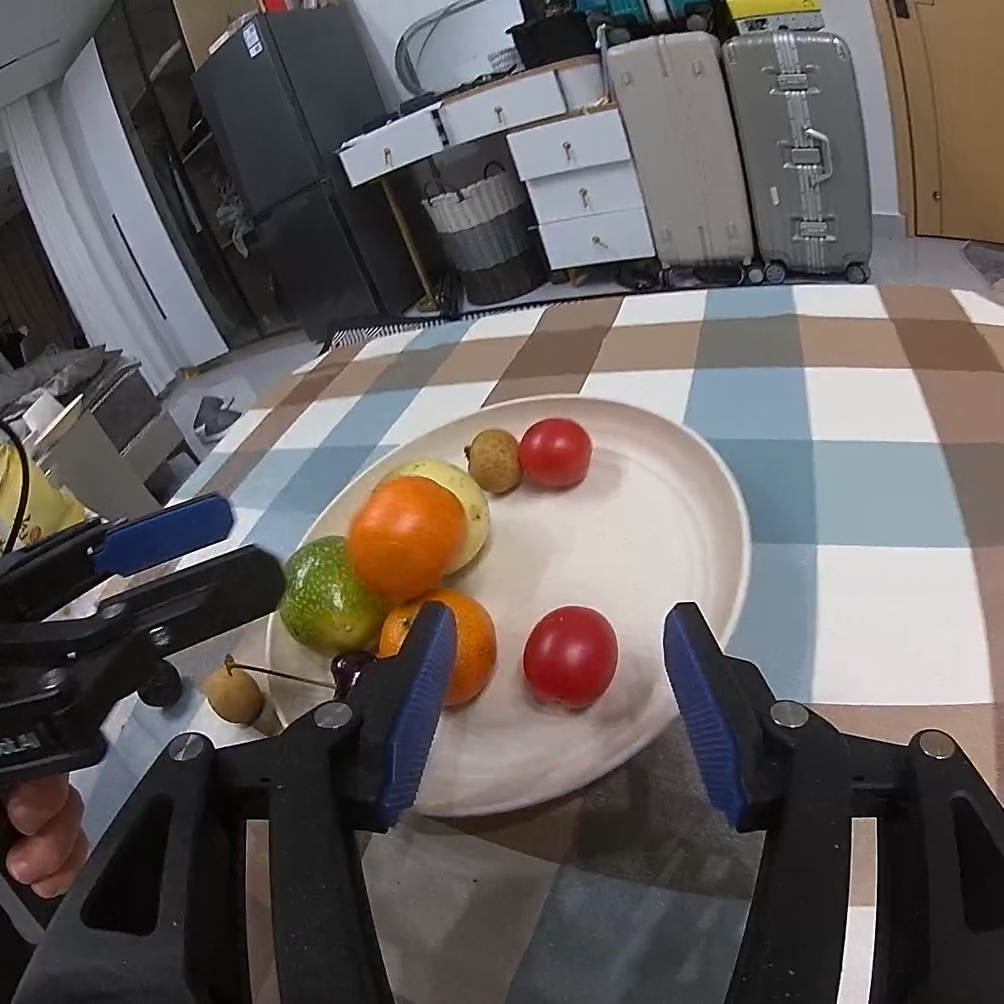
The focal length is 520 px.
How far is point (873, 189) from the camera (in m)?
1.461
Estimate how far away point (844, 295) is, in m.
0.336
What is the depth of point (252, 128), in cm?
147.8
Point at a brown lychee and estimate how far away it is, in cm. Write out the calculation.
Location: (493, 461)
Opposite edges: (489, 429), (498, 495)
Apparent size = sqrt((498 - 489)^2 + (495 - 429)^2) = 67 px
Physical size ≈ 3.3 cm
Distance = focal length * physical size / apparent size = 520 * 3.3 / 67 = 25.6 cm
